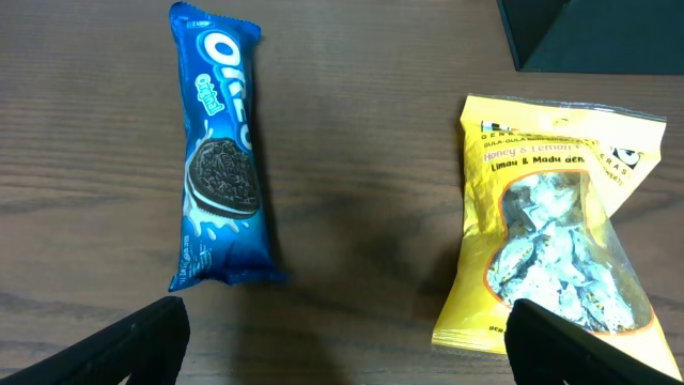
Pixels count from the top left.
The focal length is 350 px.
From the wrist camera's point of view, how high or low is the yellow sweet bag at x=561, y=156 relative to the gripper's aim? [mm] Roughly is fine. Up: 10 millimetres.
left/right distance from the fingertips to the blue Oreo pack
[mm] Roughly is fine. Left: 55 millimetres.
Work out how far left or right the yellow sweet bag is from the claw. [mm] Roughly is fine. Right: 114 millimetres.
Can you tell how far the blue Oreo pack is from the camera? [mm] Roughly is fine. About 162 millimetres.
how much further forward from the jaw tips to the yellow sweet bag
[mm] Roughly is fine. About 99 millimetres.
